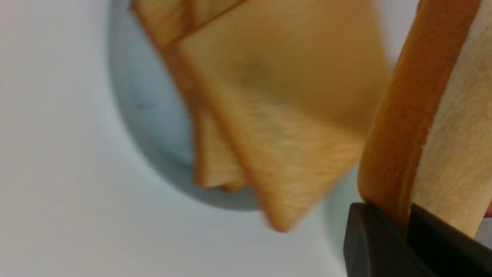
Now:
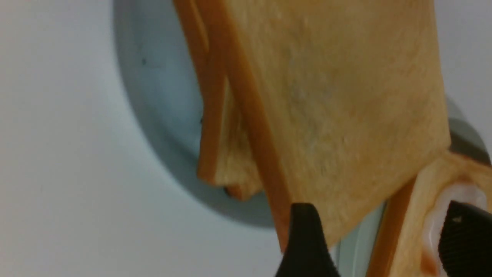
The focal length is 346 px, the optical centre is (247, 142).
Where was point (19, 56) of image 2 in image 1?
[46, 124]
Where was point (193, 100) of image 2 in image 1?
[184, 125]
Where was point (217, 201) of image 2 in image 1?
[219, 199]
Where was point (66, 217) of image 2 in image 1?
[104, 234]
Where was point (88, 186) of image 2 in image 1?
[116, 208]
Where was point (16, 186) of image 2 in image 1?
[64, 218]
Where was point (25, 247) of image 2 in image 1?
[79, 261]
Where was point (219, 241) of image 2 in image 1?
[227, 230]
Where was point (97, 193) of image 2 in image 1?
[123, 212]
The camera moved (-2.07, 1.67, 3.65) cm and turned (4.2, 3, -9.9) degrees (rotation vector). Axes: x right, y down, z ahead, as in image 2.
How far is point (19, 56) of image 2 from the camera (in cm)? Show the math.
In image 1: (46, 124)
Lens distortion: small
Corrected for the turn = (46, 124) rotated by (-4.2, -3, 9.9) degrees = (26, 112)
Parallax in y = 112 - 56 = 56 px
Pixels from centre = 112 - 142 = -30 px
Depth = (focal length * move down - pixels from centre * move ahead) / parallax = (346 * 1.67 - (-30) * 3.65) / 56 = (577.82 - (-109.5)) / 56 = 687.32 / 56 = 12.3 cm
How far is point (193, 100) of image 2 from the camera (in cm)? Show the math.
In image 1: (184, 125)
Lens distortion: small
Corrected for the turn = (184, 125) rotated by (-4.2, -3, 9.9) degrees = (167, 138)
Parallax in y = 138 - 100 = 38 px
Pixels from centre = 138 - 142 = -4 px
Depth = (focal length * move down - pixels from centre * move ahead) / parallax = (346 * 1.67 - (-4) * 3.65) / 38 = (577.82 - (-14.6)) / 38 = 592.42 / 38 = 15.6 cm
